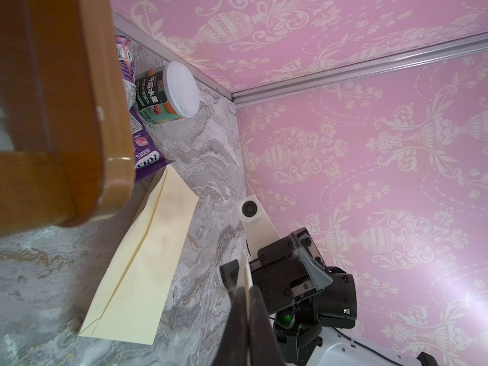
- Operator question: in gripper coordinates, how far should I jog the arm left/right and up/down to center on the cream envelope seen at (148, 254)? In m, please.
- The gripper should go 0.136 meters left and 0.123 meters down.
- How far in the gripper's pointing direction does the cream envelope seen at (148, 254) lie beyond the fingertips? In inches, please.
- About 5.7 inches, forward only.
